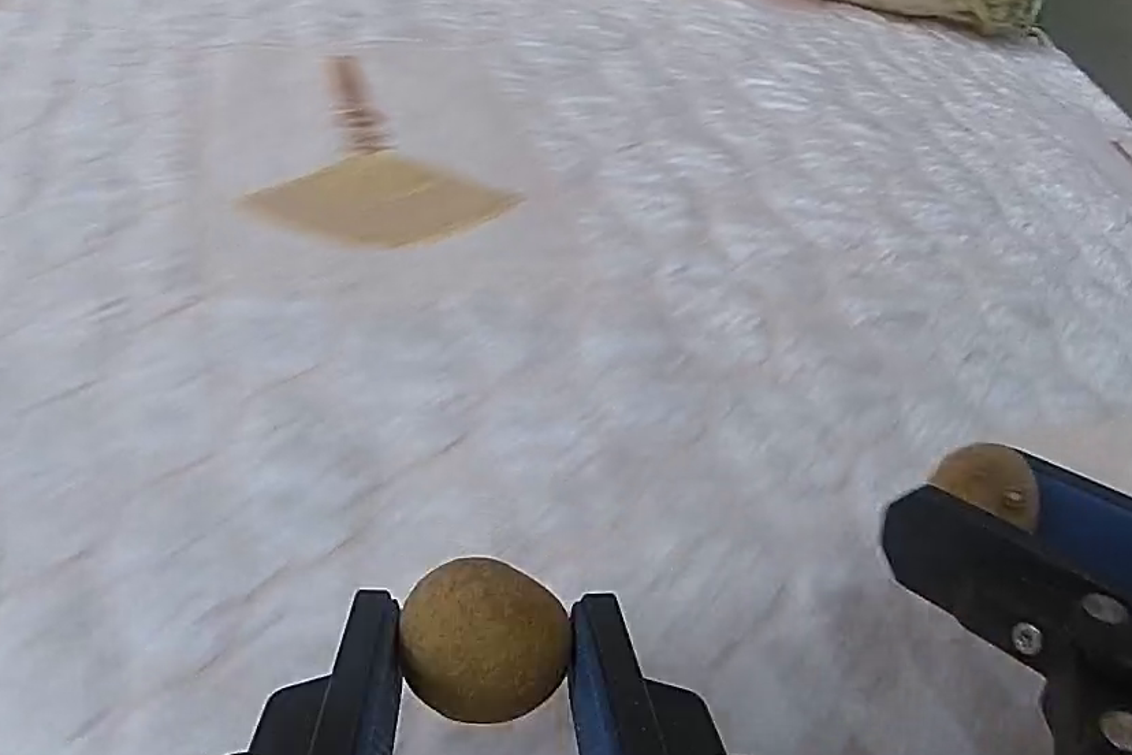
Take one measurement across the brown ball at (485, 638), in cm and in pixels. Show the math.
Physical size: about 2.3 cm
Opposite edges: (485, 558), (485, 724)
Size in pixels = 724 - 558 = 166 px
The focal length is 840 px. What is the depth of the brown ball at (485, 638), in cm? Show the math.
Depth = focal length * physical size / size in pixels = 840 * 2.3 / 166 = 11.6 cm
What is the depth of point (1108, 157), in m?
0.318
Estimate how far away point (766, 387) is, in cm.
20.5
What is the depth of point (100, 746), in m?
0.136
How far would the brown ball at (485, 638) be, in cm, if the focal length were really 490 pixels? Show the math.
Depth = focal length * physical size / size in pixels = 490 * 2.3 / 166 = 6.8 cm
